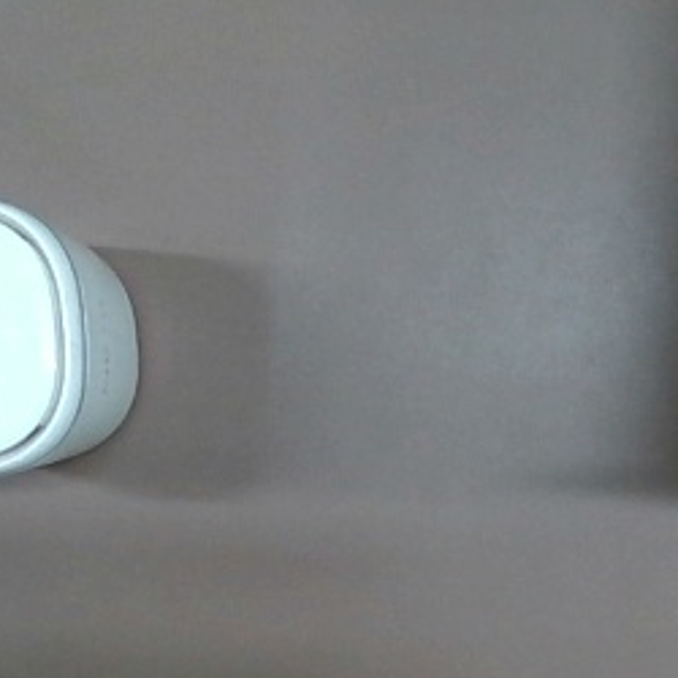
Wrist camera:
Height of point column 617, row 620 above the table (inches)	0.0
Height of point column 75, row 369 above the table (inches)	5.0
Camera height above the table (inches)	24.4
